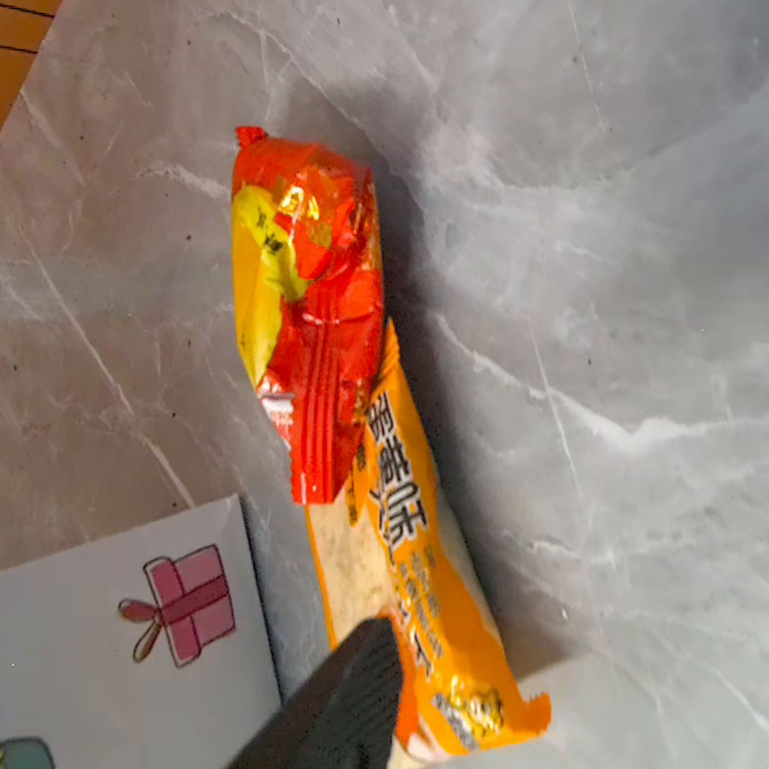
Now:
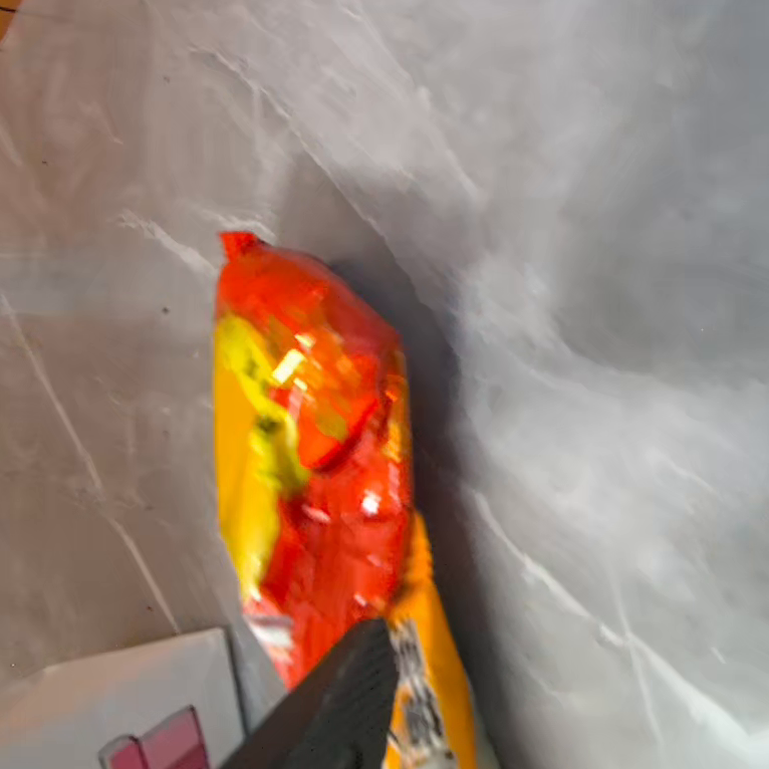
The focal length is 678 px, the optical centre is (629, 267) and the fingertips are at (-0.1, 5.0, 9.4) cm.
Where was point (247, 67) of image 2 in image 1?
[256, 19]
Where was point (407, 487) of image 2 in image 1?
[381, 297]
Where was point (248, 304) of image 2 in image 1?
[258, 173]
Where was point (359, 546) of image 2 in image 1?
[345, 340]
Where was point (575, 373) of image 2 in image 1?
[505, 199]
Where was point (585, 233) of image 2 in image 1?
[509, 90]
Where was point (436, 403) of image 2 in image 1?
[405, 250]
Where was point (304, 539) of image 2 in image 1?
[302, 336]
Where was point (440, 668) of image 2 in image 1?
[407, 428]
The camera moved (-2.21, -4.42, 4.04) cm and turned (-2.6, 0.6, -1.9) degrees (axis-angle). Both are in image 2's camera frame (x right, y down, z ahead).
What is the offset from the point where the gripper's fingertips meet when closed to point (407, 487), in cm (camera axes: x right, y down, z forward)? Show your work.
Same point in image 1: (381, 297)
Lens distortion: small
Corrected for the turn = (381, 297) rotated by (2.6, -0.6, 1.9) degrees = (373, 258)
Shift in y = 258 - 487 = -229 px
Pixels from centre = 258 - 267 = -9 px
Depth = (focal length · move down - pixels from centre · move ahead) / shift = (678 · (-4.42) - (-9) · 4.04) / (-229) = (-2996.76 - (-36.36)) / (-229) = -2960.4 / (-229) = 12.9 cm
Right of the camera ≈ -4.2 cm
Down from the camera ≈ 3.9 cm
From the fingertips = (right, down, depth) - fingertips = (-4.2, 3.9, 12.9) - (-0.1, 5.0, 9.4) = (-4.1, -1.1, 3.5) cm
Is that point where the fingertips would close? no
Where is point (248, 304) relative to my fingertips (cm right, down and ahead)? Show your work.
Same point in image 1: (258, 173)
Lens distortion: small
Corrected for the turn = (258, 173) rotated by (2.6, -0.6, 1.9) degrees = (250, 128)
Shift in y = 128 - 304 = -176 px
Pixels from centre = 128 - 267 = -139 px
Depth = (focal length · move down - pixels from centre · move ahead) / shift = (678 · (-4.42) - (-139) · 4.04) / (-176) = (-2996.76 - (-561.56)) / (-176) = -2435.2 / (-176) = 13.8 cm
Right of the camera = (x - centre x) · depth / focal length = (248 - 629) · 13.8 / 678 = -7.8 cm
Down from the camera = (y - centre y) · depth / focal length = (304 - 267) · 13.8 / 678 = 0.8 cm
From the fingertips = (right, down, depth) - fingertips = (-7.8, 0.8, 13.8) - (-0.1, 5.0, 9.4) = (-7.7, -4.2, 4.4) cm
Is that point where the fingertips would close? no
